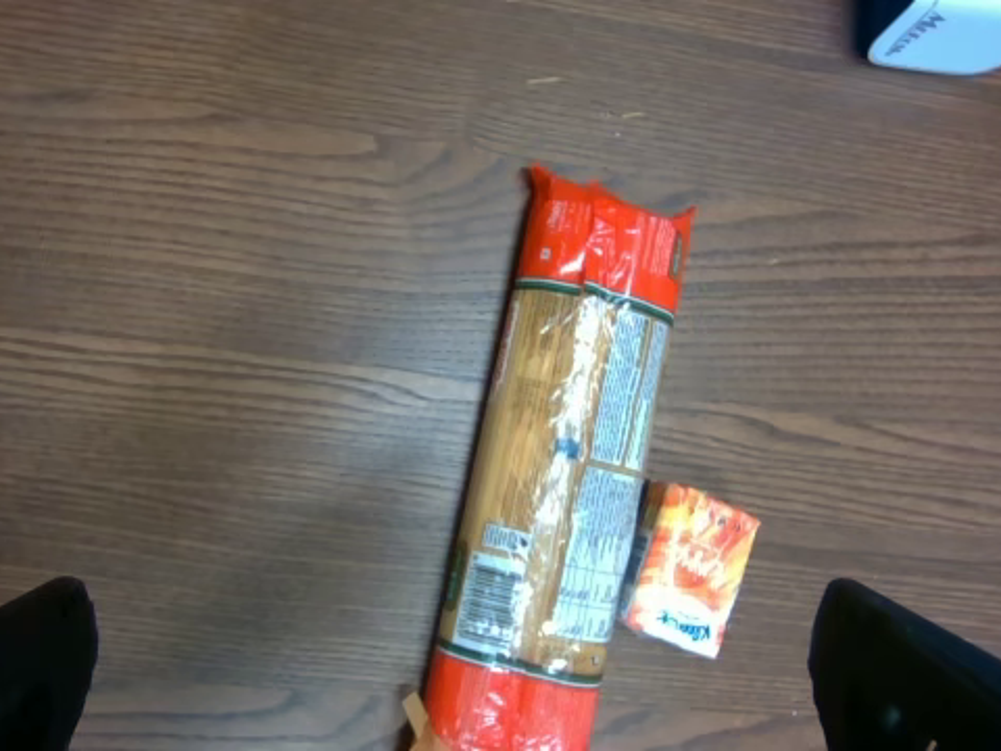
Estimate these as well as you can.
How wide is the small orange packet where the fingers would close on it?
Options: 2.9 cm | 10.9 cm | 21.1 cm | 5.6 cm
5.6 cm
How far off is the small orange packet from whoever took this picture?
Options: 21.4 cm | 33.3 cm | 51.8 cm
33.3 cm
